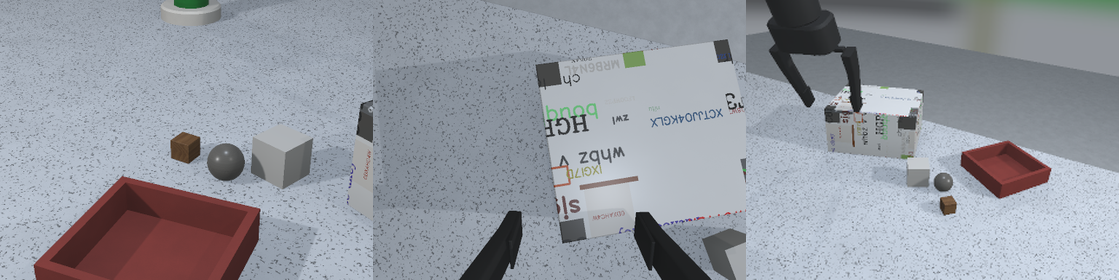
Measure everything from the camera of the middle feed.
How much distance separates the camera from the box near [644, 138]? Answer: Relative to the camera, the box near [644, 138] sits at a depth of 0.181 meters.
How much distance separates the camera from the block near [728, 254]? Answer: Relative to the camera, the block near [728, 254] sits at a depth of 0.225 meters.
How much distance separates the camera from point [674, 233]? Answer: Relative to the camera, point [674, 233] sits at a depth of 0.259 meters.
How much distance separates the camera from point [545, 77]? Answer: Relative to the camera, point [545, 77] sits at a depth of 0.183 meters.
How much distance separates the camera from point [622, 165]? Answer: Relative to the camera, point [622, 165] sits at a depth of 0.178 meters.
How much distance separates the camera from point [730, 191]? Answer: Relative to the camera, point [730, 191] sits at a depth of 0.180 meters.
